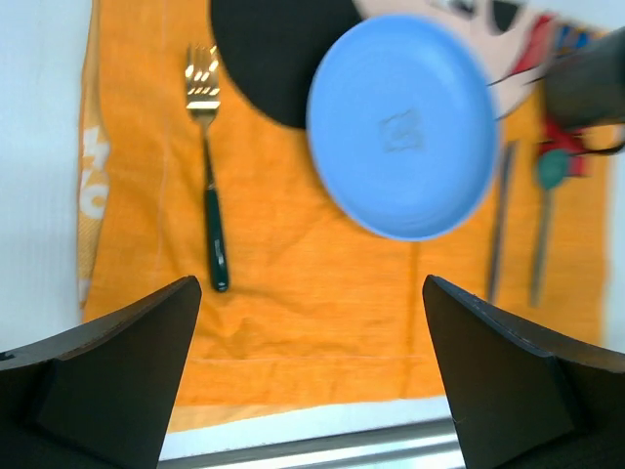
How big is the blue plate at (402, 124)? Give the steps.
Physical size ≈ 20.3 cm
Edges: (372, 19), (433, 237)
Apparent size = √((433 - 372)² + (237 - 19)²) = 226 px
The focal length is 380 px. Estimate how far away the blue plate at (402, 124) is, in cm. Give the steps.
Distance = focal length × physical size / apparent size = 380 × 20.3 / 226 = 34.1 cm
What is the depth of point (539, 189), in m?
0.428
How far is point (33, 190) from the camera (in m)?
0.273
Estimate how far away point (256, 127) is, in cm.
32.2
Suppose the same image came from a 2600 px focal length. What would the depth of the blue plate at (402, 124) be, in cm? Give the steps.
Distance = focal length × physical size / apparent size = 2600 × 20.3 / 226 = 233.5 cm
